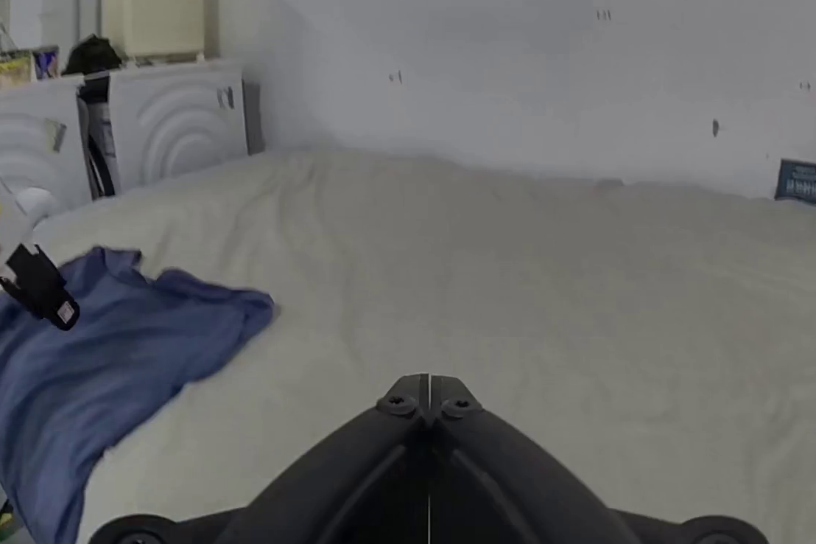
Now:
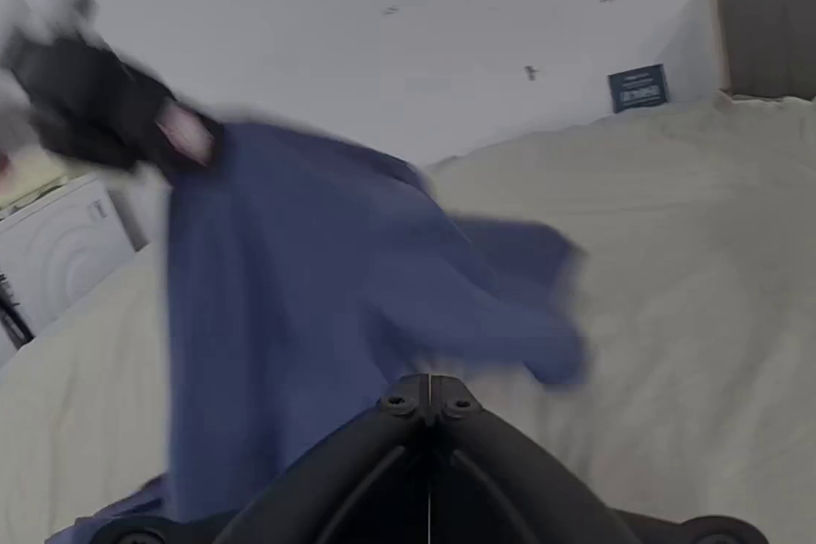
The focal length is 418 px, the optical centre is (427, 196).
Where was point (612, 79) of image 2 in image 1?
[784, 163]
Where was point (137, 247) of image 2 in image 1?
[251, 150]
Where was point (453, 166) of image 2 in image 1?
[612, 191]
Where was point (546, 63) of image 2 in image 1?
[729, 123]
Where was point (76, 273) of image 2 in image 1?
[183, 150]
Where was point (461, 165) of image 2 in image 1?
[618, 194]
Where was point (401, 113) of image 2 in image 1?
[578, 119]
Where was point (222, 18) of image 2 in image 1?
out of view
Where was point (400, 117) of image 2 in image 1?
[576, 122]
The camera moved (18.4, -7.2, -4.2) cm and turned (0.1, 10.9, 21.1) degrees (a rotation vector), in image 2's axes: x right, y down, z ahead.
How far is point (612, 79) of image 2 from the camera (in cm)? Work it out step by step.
Same point in image 1: (784, 163)
Lens distortion: too large to triangulate
Estimated depth: about 109.9 cm
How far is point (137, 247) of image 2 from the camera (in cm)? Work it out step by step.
Same point in image 1: (251, 150)
Lens distortion: too large to triangulate
Estimated depth: about 143.9 cm
